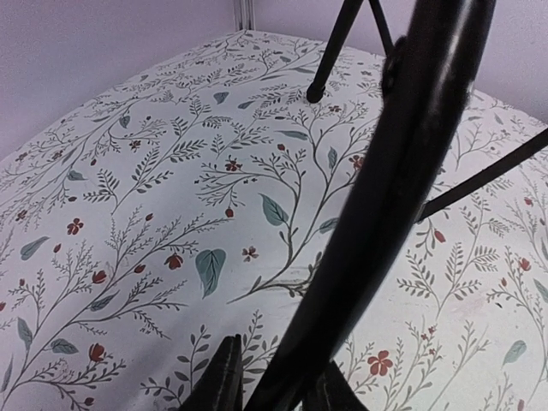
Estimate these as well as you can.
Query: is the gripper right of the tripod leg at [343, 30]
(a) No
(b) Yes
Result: a
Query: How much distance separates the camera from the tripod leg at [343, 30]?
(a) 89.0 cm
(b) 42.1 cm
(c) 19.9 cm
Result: c
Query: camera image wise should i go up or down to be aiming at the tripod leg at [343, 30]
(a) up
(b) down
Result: a
